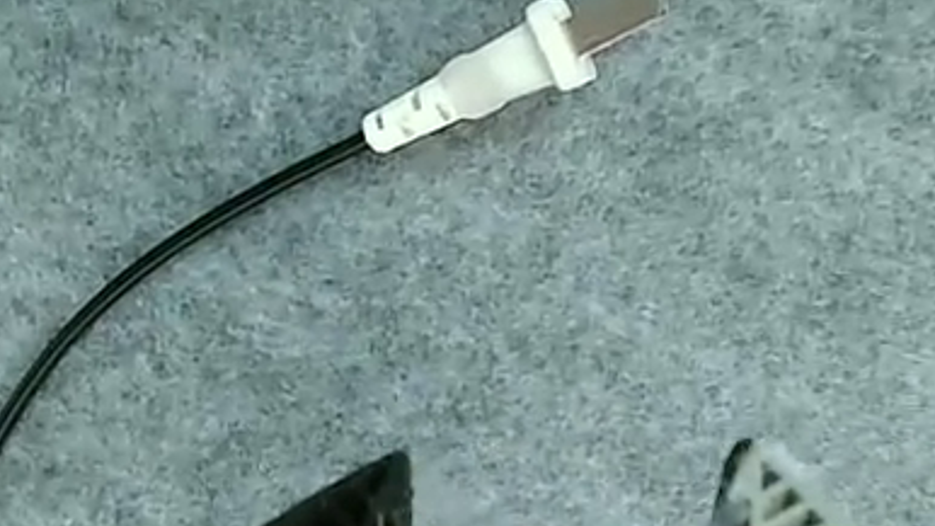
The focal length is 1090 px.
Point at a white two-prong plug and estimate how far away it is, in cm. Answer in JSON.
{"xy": [548, 52], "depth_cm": 16.3}
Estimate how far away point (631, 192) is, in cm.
18.6
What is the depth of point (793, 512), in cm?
11.5
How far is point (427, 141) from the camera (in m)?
0.19
